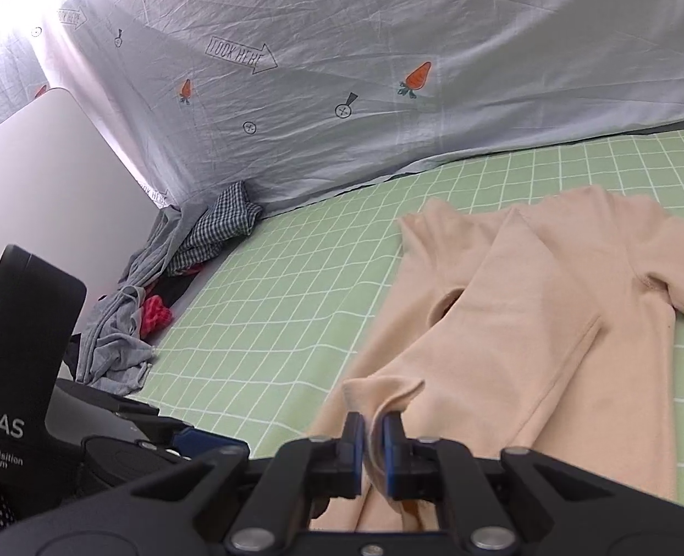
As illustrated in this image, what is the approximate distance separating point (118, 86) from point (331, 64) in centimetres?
56.7

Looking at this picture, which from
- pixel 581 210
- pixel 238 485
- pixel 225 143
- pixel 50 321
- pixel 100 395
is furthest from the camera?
pixel 225 143

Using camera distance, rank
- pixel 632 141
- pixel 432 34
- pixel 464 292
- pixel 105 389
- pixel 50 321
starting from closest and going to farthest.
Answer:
pixel 50 321, pixel 464 292, pixel 632 141, pixel 432 34, pixel 105 389

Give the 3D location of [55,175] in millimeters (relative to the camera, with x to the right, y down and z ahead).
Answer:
(-644, -246, 737)

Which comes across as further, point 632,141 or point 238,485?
point 632,141

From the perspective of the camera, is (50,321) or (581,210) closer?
(50,321)

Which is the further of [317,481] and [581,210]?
[581,210]

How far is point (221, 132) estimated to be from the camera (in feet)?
2.556

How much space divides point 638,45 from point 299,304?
59.0cm

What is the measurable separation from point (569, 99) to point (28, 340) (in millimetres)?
641

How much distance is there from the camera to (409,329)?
346 millimetres

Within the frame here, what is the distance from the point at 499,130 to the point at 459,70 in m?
0.111

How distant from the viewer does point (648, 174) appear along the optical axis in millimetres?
375

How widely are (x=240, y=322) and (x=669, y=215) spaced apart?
20.86 inches

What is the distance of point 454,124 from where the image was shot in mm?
598

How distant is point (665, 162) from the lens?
1.233ft

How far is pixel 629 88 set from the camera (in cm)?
43.3

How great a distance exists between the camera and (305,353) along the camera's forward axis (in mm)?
411

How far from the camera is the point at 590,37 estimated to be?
41.8 cm

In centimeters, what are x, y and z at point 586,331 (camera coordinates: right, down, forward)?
(17.5, 3.5, 25.5)

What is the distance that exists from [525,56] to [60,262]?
3.056ft

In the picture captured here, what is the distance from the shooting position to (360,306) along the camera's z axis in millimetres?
432

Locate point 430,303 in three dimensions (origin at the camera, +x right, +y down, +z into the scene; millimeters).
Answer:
(77, 22, 353)
